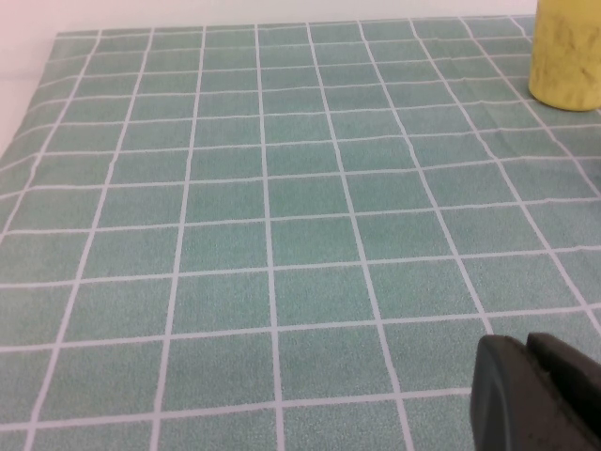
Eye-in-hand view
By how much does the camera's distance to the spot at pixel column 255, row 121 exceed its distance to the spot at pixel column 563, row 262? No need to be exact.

12cm

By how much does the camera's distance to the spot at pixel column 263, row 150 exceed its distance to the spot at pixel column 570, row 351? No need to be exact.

29cm

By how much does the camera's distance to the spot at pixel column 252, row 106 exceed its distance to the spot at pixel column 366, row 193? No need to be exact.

9cm

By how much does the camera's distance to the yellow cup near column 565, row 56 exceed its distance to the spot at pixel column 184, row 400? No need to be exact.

15cm

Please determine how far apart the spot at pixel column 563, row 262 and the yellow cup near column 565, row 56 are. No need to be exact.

16cm

